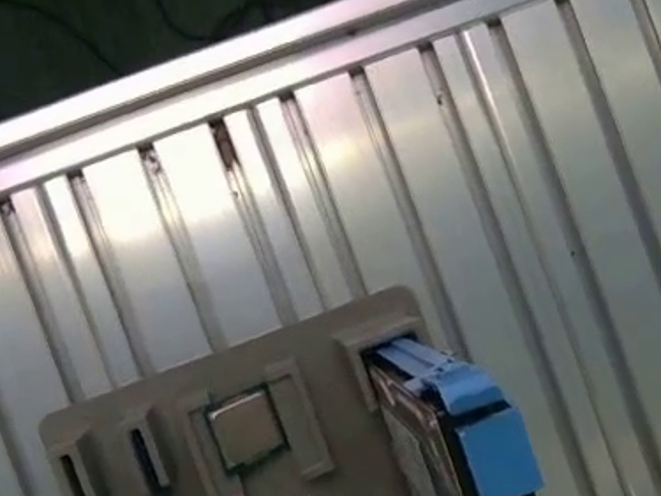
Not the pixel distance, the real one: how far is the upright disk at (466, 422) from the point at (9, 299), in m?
0.252 meters.
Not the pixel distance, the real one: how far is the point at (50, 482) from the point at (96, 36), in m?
0.990 meters.
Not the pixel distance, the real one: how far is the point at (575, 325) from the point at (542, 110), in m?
0.118 meters.
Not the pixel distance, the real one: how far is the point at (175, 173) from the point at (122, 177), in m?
0.028 meters.
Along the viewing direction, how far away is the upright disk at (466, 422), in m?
0.220 meters.
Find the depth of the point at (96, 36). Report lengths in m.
1.178 meters.
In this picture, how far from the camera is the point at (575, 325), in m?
0.391 meters.
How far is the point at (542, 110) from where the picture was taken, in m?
0.393 meters.
